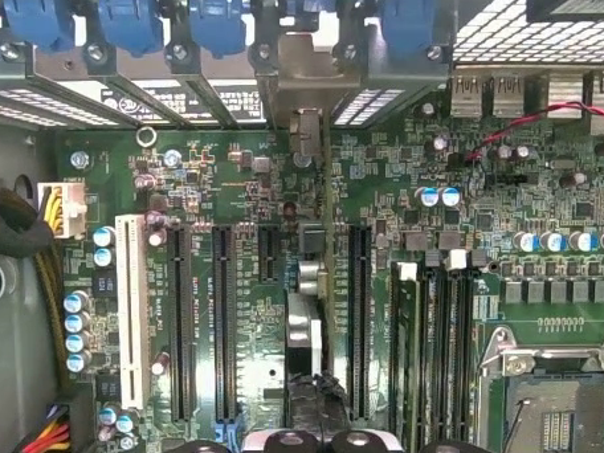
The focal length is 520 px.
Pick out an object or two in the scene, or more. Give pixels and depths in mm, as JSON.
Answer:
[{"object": "open processor socket", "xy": [556, 402], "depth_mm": 245}]

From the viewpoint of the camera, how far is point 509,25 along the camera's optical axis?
0.506 feet

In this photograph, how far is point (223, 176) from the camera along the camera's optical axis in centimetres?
23.4

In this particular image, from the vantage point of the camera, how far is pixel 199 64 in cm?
12.6

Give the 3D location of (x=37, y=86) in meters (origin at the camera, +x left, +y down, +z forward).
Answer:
(0.070, -0.037, 0.136)

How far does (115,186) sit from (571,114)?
194mm

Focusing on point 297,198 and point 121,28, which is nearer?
point 121,28

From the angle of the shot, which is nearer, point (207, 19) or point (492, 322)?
point (207, 19)

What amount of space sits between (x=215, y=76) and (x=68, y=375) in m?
0.171

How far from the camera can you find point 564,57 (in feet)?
0.636

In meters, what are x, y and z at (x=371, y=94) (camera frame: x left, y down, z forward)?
(-0.020, -0.037, 0.149)

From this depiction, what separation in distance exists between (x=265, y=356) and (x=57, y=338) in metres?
0.095

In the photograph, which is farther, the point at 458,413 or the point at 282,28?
the point at 458,413

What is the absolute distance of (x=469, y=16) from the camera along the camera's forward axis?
0.452 ft

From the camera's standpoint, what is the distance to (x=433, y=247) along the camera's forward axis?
0.783 feet

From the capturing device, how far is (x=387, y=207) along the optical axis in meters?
0.238

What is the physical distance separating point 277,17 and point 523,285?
0.572 ft

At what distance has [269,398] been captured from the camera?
0.790ft
